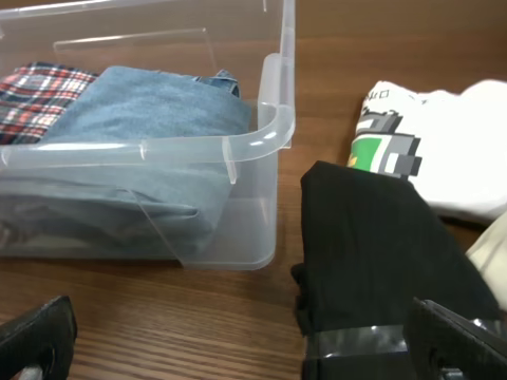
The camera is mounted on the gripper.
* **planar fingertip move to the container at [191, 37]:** left: 2.7 inches / up: 2.6 inches
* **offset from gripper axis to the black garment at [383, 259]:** right: 3.0 inches / down: 1.7 inches
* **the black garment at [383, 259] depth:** 7.5 inches
